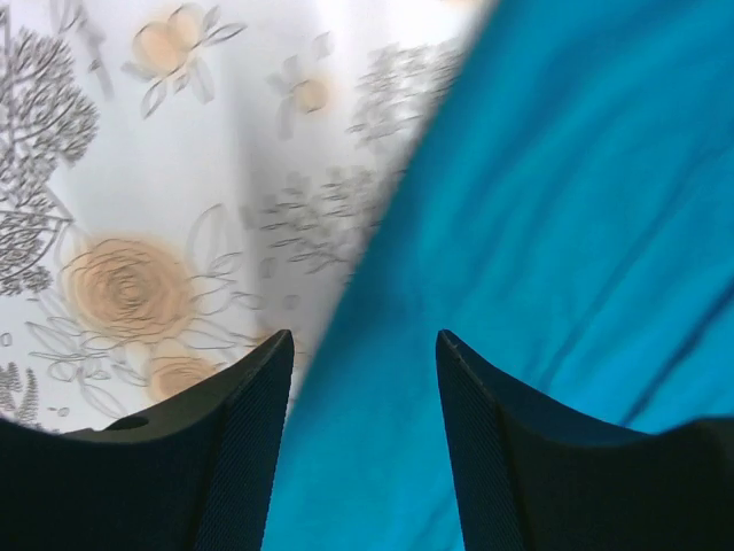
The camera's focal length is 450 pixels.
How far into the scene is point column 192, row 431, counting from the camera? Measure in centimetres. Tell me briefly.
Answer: Point column 192, row 431 sits 6.7 cm from the camera.
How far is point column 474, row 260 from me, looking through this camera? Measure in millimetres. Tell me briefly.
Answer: From the viewpoint of this photo, point column 474, row 260 is 159 mm away.
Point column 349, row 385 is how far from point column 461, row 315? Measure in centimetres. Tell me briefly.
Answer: The Euclidean distance from point column 461, row 315 to point column 349, row 385 measures 5.2 cm.
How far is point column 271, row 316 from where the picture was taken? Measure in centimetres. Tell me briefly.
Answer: In camera coordinates, point column 271, row 316 has a depth of 16.3 cm.
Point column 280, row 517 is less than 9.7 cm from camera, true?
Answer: No
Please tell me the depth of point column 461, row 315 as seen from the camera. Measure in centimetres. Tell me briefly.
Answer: Measured from the camera, point column 461, row 315 is 16.9 cm away.
